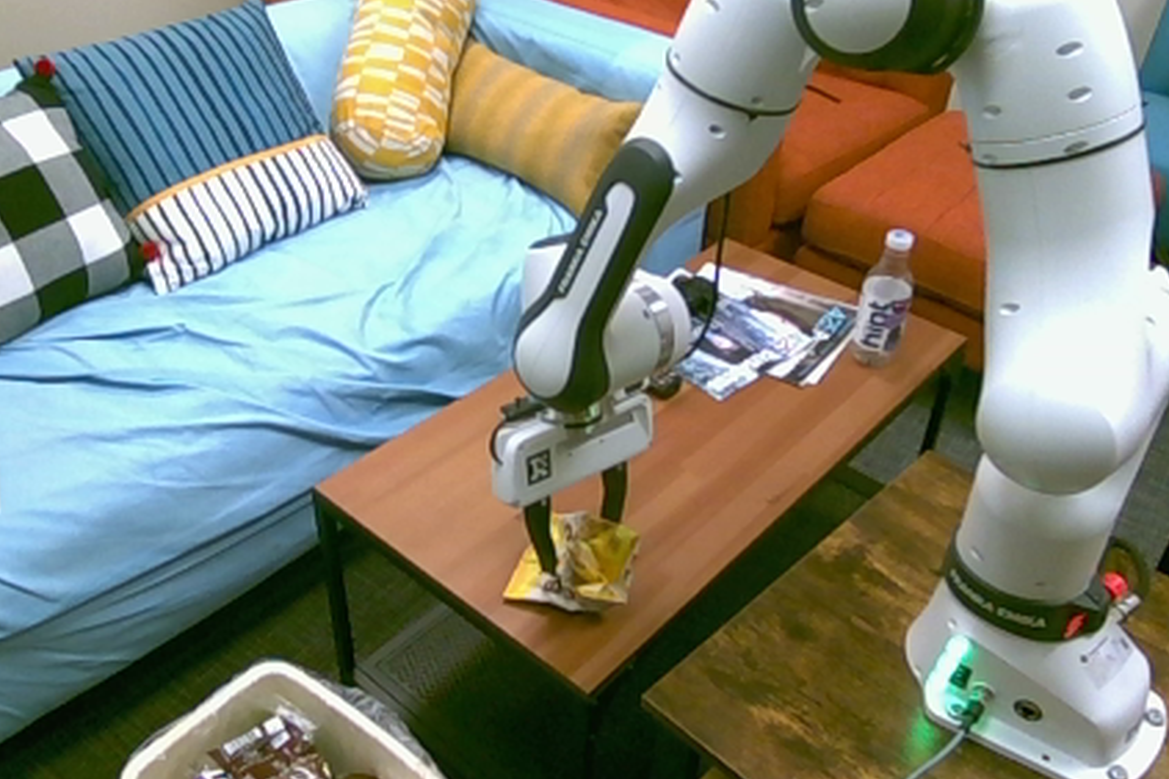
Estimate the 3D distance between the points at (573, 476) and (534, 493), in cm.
5.2
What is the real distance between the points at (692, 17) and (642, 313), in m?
0.261
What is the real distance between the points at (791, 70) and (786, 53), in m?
0.016
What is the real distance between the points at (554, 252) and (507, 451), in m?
0.197
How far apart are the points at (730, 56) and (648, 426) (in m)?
0.468
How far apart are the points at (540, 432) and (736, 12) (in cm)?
44.8
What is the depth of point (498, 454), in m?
1.063
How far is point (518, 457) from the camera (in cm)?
106.1
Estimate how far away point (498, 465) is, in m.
1.074
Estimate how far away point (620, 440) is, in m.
1.151
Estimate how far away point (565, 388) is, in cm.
93.3
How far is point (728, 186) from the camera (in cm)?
87.5
